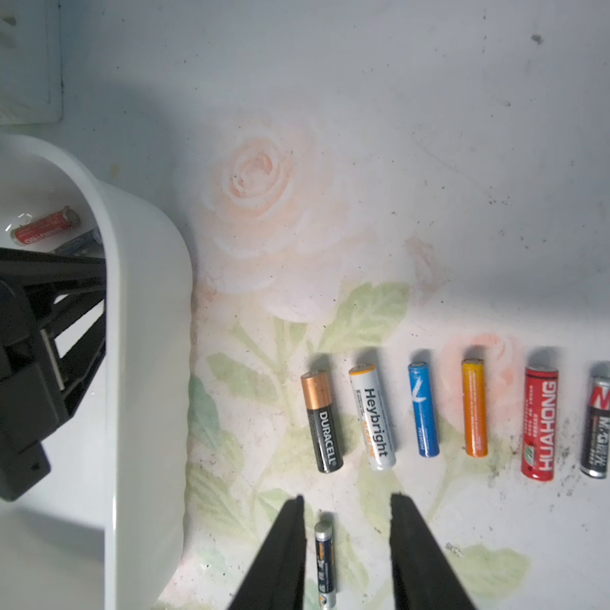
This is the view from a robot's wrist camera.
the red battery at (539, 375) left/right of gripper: right
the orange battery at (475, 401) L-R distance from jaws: right by 64 millimetres
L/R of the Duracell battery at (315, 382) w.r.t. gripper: left
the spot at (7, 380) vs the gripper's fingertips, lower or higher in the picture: higher
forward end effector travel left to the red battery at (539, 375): 63 millimetres
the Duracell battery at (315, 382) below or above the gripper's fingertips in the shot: above
